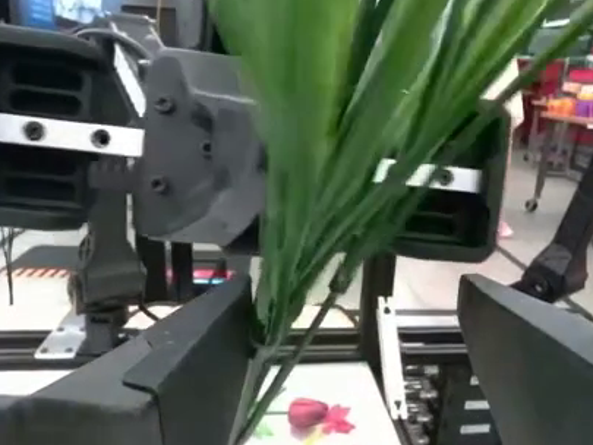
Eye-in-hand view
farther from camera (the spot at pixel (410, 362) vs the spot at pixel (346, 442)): the spot at pixel (410, 362)
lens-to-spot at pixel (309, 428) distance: 55 cm
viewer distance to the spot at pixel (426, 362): 70 cm
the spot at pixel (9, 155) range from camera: 16 cm
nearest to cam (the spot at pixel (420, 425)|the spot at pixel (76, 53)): the spot at pixel (76, 53)
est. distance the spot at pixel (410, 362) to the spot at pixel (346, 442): 24 cm
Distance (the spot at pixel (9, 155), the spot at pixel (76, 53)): 4 cm
